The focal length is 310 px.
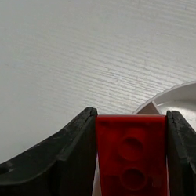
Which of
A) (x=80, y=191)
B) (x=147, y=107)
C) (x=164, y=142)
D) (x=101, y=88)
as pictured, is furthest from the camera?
(x=101, y=88)

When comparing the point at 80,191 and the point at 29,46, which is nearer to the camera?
the point at 80,191

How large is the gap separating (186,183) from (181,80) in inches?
8.33

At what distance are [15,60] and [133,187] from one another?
183 millimetres

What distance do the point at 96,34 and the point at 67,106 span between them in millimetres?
70

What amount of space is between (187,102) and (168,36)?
0.216 feet

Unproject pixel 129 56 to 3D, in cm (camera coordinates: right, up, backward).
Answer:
(2.9, 3.8, -28.0)

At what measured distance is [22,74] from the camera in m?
0.280

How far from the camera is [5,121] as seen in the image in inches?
10.79

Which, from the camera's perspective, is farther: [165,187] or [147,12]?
[147,12]

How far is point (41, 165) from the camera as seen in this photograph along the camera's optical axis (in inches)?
3.31

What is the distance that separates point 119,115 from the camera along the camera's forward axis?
0.444ft

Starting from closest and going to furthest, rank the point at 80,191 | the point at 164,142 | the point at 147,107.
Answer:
the point at 80,191
the point at 164,142
the point at 147,107

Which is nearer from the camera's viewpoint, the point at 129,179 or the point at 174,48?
the point at 129,179

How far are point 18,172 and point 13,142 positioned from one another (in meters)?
0.200

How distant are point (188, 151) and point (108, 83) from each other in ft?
0.625

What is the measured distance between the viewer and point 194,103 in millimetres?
265

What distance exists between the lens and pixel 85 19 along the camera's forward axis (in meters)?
0.286

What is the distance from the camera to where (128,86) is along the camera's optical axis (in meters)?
0.276

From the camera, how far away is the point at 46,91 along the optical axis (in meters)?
0.277

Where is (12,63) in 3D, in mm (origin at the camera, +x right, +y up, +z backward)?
(-74, 31, -281)

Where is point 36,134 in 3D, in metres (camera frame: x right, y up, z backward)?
(-0.051, -0.030, -0.272)

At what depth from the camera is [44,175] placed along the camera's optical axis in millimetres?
75
